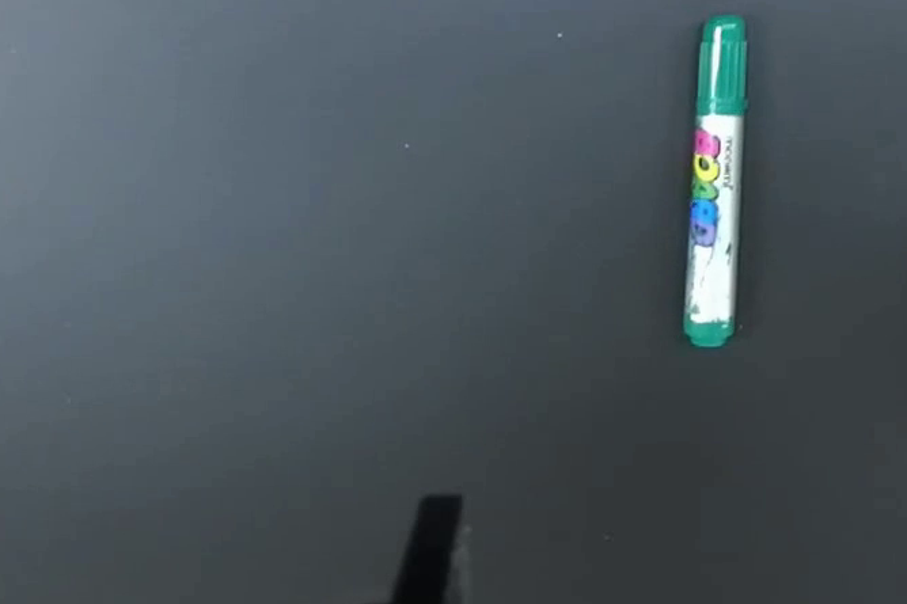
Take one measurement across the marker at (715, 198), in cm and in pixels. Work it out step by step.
Physical span ≈ 11.9 cm
Edges: (707, 347), (725, 15)
Span in pixels = sqrt((725 - 707)^2 + (347 - 15)^2) = 332 px
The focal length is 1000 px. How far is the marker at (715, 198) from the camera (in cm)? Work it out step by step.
Depth = focal length * physical span / span in pixels = 1000 * 11.9 / 332 = 35.8 cm
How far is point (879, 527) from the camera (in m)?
0.427
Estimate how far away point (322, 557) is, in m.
0.453
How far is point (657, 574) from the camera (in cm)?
44.3
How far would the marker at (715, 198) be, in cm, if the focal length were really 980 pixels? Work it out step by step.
Depth = focal length * physical span / span in pixels = 980 * 11.9 / 332 = 35.1 cm
